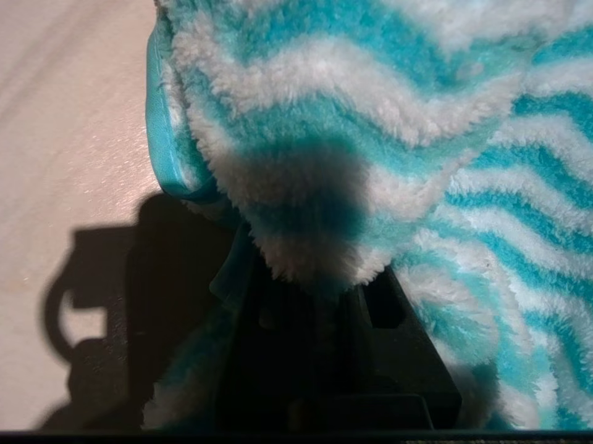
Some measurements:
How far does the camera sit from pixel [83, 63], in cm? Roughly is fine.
12 cm.

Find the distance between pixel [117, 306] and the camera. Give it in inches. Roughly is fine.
5 in.

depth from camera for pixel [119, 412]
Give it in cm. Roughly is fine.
12 cm.

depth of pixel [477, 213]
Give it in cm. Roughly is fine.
12 cm.

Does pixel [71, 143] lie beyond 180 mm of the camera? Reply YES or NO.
NO.

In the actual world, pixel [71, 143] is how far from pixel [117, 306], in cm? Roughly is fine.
5 cm.

